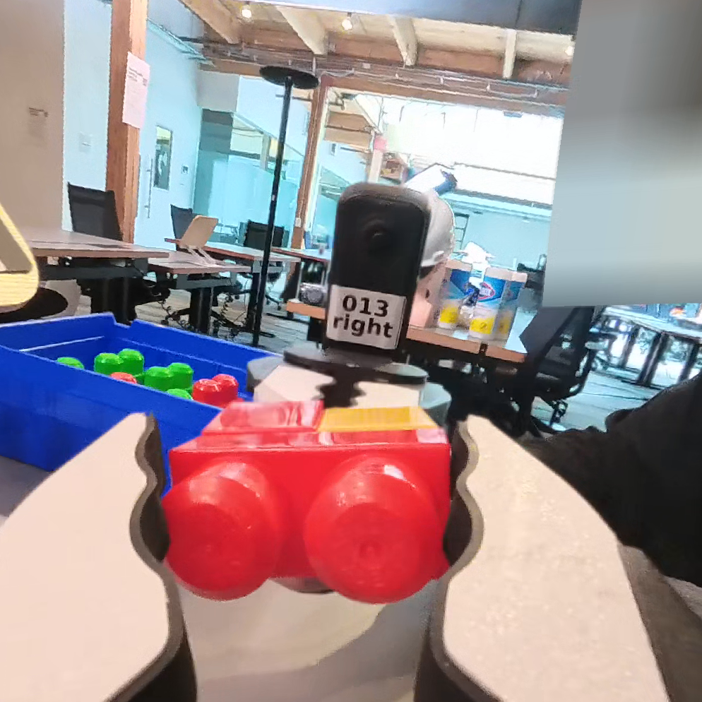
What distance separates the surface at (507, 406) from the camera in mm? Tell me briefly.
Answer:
2379 mm or so.
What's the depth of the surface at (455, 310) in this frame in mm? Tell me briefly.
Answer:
1938 mm or so.
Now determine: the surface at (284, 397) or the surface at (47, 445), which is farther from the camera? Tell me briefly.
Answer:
The surface at (47, 445) is more distant.
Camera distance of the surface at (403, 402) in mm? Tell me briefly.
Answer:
230 mm, roughly.
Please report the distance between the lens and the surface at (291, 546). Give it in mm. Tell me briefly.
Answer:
Roughly 118 mm.
